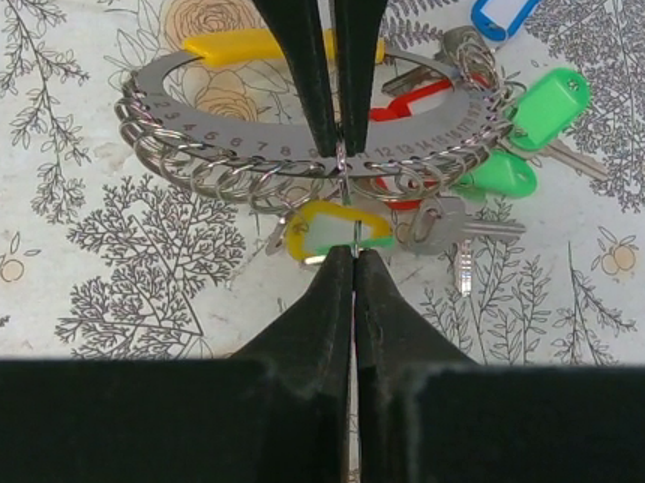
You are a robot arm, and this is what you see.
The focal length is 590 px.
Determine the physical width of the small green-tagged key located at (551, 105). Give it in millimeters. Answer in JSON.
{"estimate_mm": 22}
